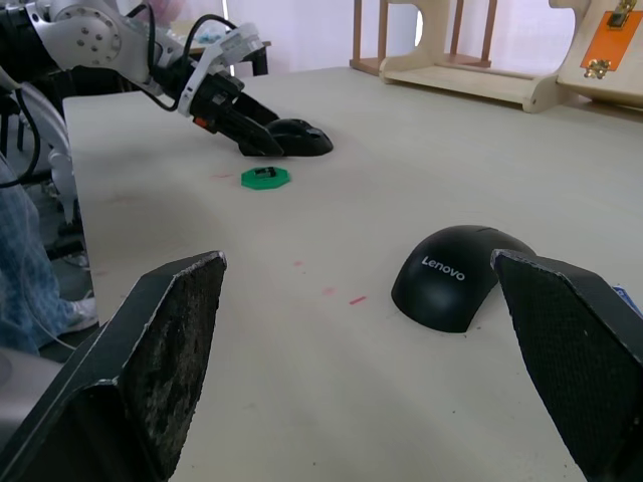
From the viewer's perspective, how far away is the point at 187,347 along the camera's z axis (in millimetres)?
76

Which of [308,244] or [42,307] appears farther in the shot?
[42,307]

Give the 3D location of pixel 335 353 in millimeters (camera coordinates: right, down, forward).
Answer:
(7, 61, 206)

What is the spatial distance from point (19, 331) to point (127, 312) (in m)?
1.196

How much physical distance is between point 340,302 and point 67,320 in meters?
1.122

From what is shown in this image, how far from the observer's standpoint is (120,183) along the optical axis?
381 millimetres

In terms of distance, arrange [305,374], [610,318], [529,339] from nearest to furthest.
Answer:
1. [610,318]
2. [529,339]
3. [305,374]

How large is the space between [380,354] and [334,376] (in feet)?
0.093

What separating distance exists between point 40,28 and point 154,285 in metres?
0.414

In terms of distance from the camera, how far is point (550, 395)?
79 mm

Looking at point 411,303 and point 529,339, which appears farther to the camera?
point 411,303

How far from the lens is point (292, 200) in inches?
14.04

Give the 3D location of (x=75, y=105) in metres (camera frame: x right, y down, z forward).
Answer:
(-0.415, -0.222, 0.660)

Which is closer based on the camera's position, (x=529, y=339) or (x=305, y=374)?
(x=529, y=339)

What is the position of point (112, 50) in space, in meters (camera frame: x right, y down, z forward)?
(-0.209, -0.186, 0.389)

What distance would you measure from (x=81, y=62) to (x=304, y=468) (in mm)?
424

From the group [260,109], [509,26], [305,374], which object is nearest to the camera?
[305,374]

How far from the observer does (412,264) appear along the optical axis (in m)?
0.240

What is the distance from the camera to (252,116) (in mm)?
468

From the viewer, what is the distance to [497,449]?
0.160 meters

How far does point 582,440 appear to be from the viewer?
2.74 inches

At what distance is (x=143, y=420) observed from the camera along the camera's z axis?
61 millimetres

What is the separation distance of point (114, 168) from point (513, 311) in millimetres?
423
